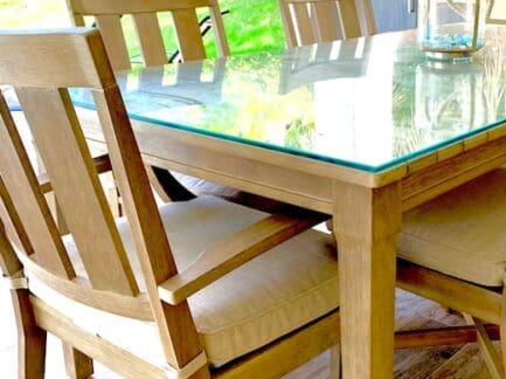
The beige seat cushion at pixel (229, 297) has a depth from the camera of 159 centimeters.
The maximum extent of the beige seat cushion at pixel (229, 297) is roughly 53 centimeters.
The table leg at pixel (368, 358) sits 155 centimeters from the camera.
